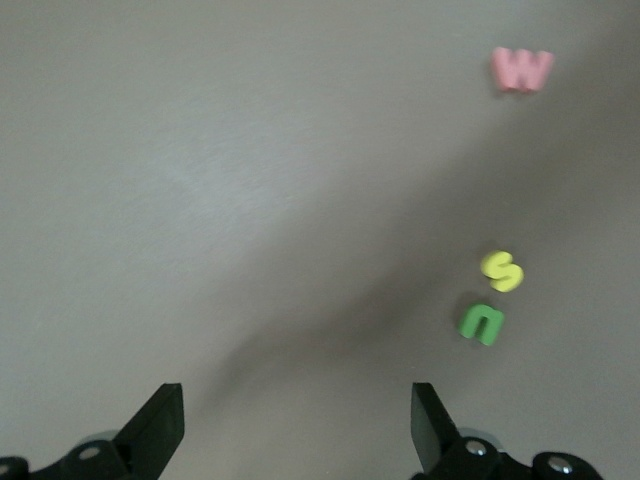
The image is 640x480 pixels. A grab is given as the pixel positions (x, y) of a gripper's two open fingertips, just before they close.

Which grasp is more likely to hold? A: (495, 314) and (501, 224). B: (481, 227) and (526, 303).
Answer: B

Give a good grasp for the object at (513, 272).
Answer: [[473, 234], [522, 305]]

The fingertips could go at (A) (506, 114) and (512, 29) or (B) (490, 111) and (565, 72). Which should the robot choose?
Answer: A

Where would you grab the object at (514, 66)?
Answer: [[514, 109], [519, 36]]

